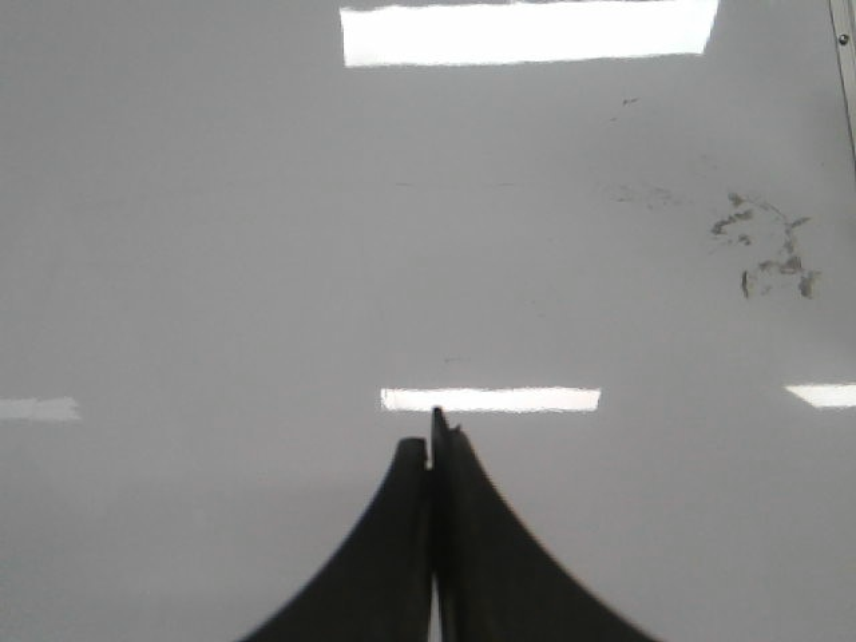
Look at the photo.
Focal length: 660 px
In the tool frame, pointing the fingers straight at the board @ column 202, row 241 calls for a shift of 12.5 cm to the left and 2.2 cm down.
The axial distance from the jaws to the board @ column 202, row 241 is 25.0 cm.
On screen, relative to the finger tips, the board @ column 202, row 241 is higher.
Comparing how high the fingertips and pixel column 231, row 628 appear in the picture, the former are higher.
